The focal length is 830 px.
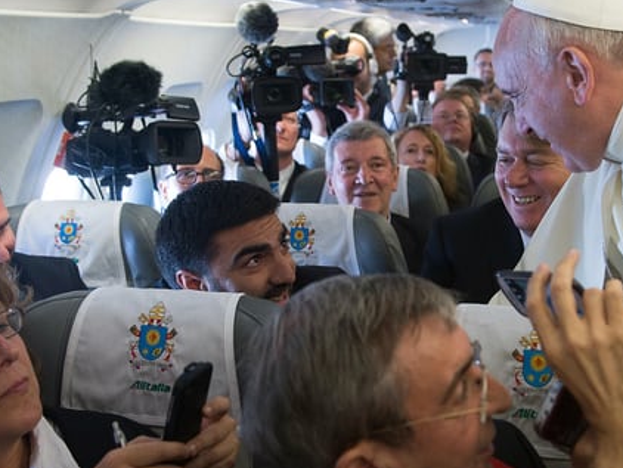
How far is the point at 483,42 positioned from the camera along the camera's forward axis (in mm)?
18959

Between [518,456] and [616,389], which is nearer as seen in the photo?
[616,389]

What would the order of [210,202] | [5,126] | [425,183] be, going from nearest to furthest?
[210,202] < [425,183] < [5,126]

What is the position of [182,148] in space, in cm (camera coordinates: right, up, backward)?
(-66, 43, -430)

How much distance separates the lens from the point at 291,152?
18.0ft

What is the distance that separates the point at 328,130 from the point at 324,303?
5.30 m

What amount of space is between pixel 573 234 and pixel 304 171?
3.11m

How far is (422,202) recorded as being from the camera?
182 inches

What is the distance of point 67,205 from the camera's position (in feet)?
13.9

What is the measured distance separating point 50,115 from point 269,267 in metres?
3.82

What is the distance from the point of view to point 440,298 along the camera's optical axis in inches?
55.4

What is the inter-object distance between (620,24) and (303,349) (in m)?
1.07

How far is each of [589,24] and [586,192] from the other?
0.59 metres

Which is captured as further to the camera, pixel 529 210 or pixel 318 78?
pixel 318 78

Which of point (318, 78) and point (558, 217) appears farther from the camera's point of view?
point (318, 78)

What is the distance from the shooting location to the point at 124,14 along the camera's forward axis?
20.1 ft

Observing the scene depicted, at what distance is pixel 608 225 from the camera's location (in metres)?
2.01

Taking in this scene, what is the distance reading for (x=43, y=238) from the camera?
424 centimetres

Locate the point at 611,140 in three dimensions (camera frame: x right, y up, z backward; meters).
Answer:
(0.67, 0.21, -1.82)

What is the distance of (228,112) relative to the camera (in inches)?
392

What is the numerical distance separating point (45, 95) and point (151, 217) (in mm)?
2141

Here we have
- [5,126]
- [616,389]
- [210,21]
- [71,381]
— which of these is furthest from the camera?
[210,21]

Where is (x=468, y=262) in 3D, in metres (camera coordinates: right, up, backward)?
(0.62, -0.11, -3.22)
